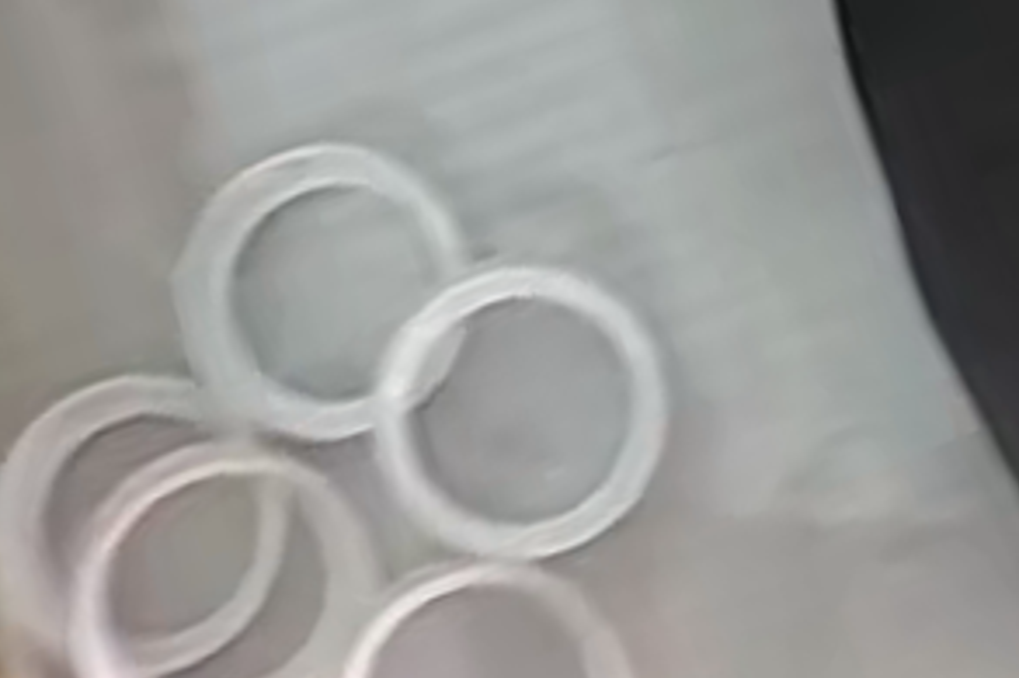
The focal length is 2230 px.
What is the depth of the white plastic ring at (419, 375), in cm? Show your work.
Endpoints: (520, 262), (520, 562)
True size: about 5.6 cm
Size in the image = 562 - 262 = 300 px
Distance from the camera = focal length * true size / size in the image = 2230 * 5.6 / 300 = 41.6 cm
